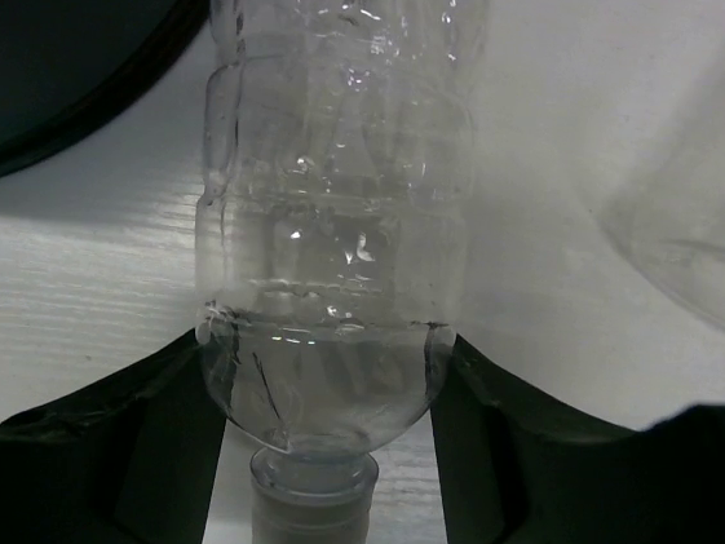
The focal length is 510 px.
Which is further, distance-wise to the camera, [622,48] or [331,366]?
[622,48]

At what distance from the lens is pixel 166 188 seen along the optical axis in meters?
0.150

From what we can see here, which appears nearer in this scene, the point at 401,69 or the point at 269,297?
the point at 269,297

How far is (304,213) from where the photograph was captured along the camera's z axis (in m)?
0.122

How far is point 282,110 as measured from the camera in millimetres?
129

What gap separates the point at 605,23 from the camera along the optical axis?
0.548 ft

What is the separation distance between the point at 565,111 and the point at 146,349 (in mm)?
153

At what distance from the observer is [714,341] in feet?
0.593

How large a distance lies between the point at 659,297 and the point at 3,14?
0.212 meters

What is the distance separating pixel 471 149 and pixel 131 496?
0.437ft

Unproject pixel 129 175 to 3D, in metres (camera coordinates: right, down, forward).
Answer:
(-0.069, -0.029, 0.148)

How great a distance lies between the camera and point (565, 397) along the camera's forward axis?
0.569ft

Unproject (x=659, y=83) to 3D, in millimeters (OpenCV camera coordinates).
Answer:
(100, -63, 171)

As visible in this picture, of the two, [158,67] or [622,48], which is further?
[622,48]

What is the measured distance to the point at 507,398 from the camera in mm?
88

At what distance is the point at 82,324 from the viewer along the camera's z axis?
148mm

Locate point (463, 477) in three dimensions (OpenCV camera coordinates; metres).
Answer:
(0.019, 0.038, 0.095)

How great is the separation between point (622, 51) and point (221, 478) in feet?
0.623

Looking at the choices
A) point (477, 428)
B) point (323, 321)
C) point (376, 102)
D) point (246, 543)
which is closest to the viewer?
point (477, 428)

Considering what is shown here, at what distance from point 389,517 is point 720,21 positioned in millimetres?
200

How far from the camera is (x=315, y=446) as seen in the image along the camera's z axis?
0.398ft

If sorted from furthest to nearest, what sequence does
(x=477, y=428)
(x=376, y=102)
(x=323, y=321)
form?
(x=376, y=102)
(x=323, y=321)
(x=477, y=428)

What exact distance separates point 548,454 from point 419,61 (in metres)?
0.126
